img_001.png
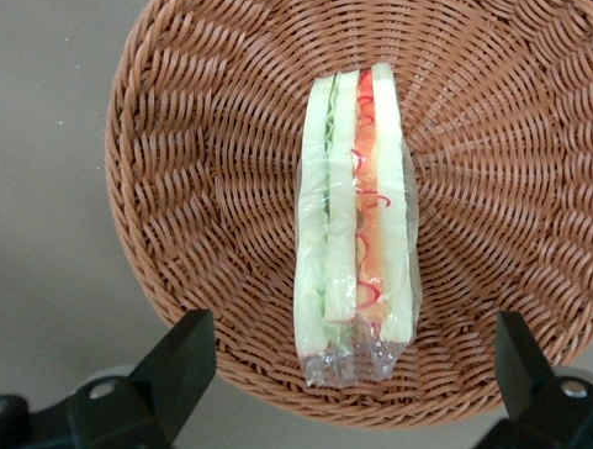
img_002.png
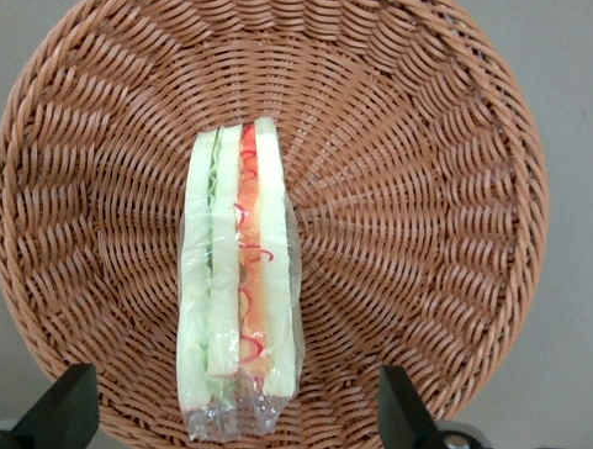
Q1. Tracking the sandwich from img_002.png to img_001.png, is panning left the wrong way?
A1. Yes

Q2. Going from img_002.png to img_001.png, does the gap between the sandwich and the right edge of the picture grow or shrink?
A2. Shrink

